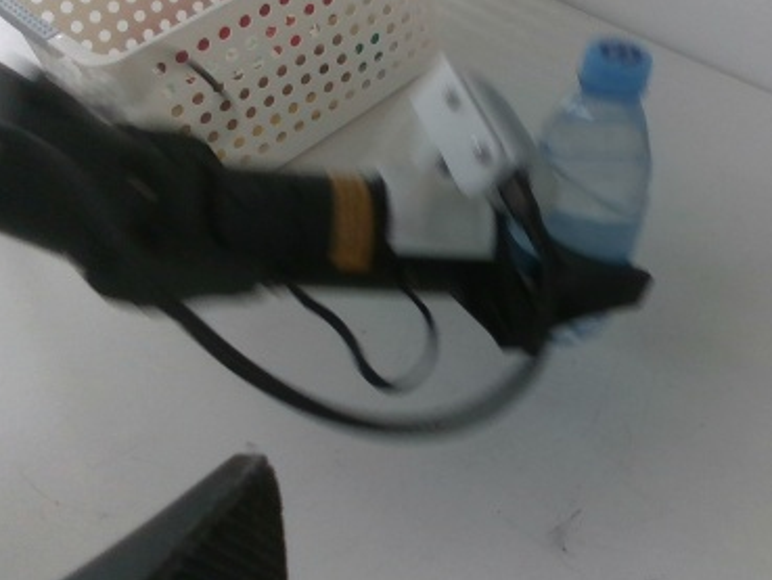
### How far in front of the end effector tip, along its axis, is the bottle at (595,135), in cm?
The bottle at (595,135): 31.7 centimeters.

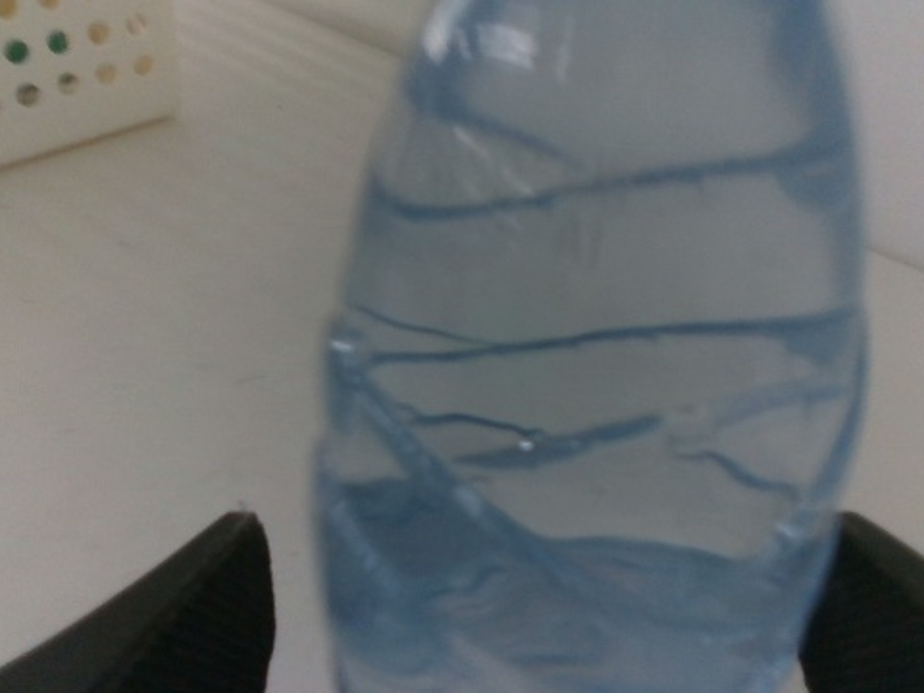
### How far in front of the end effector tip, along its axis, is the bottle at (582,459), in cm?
The bottle at (582,459): 10.5 centimeters.

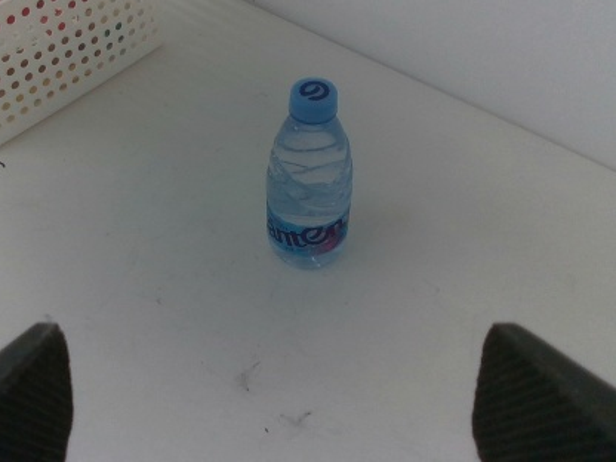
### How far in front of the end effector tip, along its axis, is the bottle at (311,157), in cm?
The bottle at (311,157): 33.0 centimeters.

